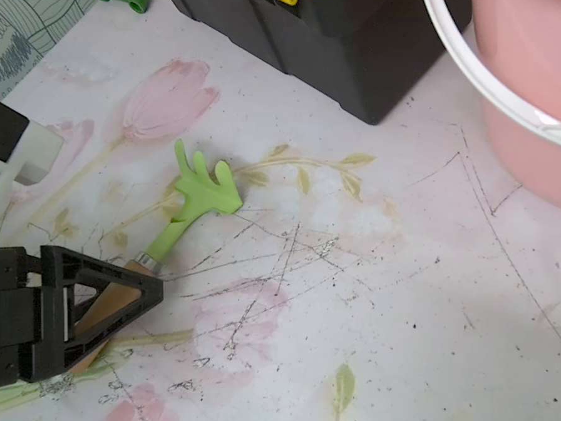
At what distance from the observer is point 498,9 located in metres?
0.167

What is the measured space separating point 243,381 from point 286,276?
0.071 meters

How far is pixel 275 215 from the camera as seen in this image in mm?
341

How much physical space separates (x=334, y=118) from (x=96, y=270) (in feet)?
0.686

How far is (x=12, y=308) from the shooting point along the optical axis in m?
0.257

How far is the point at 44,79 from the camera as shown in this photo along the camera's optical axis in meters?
0.582

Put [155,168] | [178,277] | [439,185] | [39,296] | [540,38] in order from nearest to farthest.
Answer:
[540,38], [39,296], [439,185], [178,277], [155,168]

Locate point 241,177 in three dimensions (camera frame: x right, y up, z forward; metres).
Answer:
(-0.029, 0.026, 0.376)

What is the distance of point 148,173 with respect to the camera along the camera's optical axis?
42.5 centimetres

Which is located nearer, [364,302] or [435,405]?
[435,405]

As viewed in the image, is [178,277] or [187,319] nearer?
[187,319]

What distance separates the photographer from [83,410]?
0.325 m

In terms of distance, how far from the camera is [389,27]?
286 millimetres

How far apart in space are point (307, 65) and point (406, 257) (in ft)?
0.575

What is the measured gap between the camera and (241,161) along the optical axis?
0.386m

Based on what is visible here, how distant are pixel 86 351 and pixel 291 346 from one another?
4.82 inches

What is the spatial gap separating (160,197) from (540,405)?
0.332 meters

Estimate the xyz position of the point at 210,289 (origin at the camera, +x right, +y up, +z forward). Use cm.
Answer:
(-4.9, -5.5, 33.1)

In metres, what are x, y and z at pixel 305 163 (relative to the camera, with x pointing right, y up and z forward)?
(0.024, 0.037, 0.356)

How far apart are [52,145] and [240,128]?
160mm

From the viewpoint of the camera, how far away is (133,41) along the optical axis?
1.821ft

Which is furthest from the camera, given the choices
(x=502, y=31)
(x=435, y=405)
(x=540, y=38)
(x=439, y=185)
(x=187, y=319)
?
(x=187, y=319)

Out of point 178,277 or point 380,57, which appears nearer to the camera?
point 380,57
